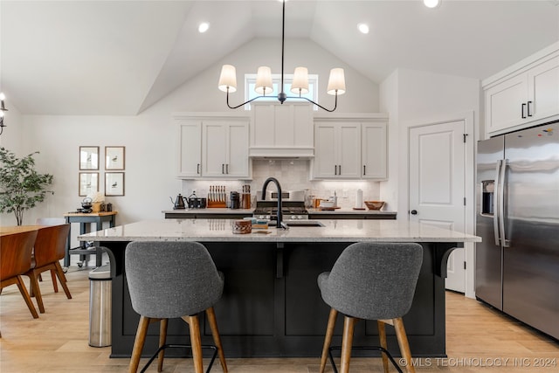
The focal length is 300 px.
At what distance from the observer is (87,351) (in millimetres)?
2295

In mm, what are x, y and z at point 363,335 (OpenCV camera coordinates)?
(605, 1073, 2174)

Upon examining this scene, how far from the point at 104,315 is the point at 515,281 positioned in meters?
3.56

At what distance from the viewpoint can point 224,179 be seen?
15.1 feet

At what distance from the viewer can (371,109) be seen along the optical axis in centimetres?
497

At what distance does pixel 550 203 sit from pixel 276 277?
2321 millimetres

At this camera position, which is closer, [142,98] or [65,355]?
[65,355]

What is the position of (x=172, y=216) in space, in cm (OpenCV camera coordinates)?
(-148, 41, 420)

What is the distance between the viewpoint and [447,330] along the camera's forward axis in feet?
8.84

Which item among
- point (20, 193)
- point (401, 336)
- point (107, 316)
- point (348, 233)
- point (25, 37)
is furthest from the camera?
point (20, 193)

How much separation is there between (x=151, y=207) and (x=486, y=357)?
4.57 m

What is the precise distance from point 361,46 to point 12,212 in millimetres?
5788

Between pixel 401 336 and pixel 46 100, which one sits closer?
pixel 401 336

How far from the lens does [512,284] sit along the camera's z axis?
284cm

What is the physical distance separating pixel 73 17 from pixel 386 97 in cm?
421

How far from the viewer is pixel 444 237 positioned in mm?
1863

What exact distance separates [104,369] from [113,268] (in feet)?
2.24

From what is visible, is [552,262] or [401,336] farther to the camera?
[552,262]

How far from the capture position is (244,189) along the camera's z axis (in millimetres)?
4801

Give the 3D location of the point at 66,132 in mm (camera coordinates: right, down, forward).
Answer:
(-3409, -868, 4852)

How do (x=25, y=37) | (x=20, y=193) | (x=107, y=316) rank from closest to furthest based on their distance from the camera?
1. (x=107, y=316)
2. (x=25, y=37)
3. (x=20, y=193)

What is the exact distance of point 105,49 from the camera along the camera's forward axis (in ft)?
12.7

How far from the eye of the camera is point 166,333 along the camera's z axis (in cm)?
205
